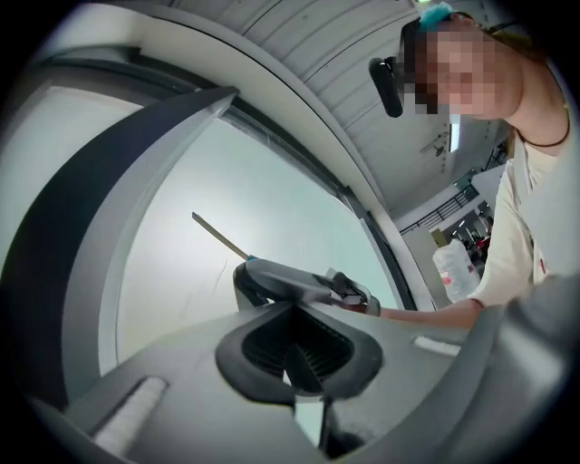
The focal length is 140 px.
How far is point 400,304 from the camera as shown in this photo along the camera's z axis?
38.86 inches

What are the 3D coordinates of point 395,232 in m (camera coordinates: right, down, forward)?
(1.718, -0.020, 1.934)

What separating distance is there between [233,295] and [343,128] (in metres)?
1.87

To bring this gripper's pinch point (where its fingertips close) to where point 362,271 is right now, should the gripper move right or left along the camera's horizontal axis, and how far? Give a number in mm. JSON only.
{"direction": "right", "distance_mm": 402}

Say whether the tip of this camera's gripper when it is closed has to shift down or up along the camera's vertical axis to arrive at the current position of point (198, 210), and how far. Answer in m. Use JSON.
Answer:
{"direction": "up", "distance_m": 0.099}

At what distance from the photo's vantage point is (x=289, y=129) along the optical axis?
1.05 m

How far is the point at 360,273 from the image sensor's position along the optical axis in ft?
2.19

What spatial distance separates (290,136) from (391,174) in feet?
6.62

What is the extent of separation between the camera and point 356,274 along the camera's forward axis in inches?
24.72

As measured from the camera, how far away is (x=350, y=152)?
55.68 inches

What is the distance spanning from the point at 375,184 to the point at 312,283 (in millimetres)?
2413

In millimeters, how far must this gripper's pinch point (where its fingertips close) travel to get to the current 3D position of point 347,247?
684

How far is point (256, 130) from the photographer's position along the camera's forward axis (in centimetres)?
81.5

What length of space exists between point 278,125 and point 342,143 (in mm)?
733

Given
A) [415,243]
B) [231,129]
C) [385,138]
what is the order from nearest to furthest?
1. [231,129]
2. [385,138]
3. [415,243]

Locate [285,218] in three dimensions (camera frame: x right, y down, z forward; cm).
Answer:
(-2.1, -4.8, 43.5)

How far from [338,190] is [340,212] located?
2.707 feet

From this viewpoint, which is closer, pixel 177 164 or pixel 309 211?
pixel 177 164

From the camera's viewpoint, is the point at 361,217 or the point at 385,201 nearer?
the point at 361,217

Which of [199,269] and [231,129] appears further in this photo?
[231,129]

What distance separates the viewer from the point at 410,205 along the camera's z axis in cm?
275.6

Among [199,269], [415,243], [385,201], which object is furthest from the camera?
[385,201]

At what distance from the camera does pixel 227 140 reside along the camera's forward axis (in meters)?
0.44

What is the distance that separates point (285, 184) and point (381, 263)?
124.6 cm

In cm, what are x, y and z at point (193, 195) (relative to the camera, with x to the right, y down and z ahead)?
(-20.6, -8.1, 24.5)

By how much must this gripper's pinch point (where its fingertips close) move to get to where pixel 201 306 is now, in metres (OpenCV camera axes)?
(-0.140, 0.054, 0.055)

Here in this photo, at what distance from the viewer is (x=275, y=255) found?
0.33m
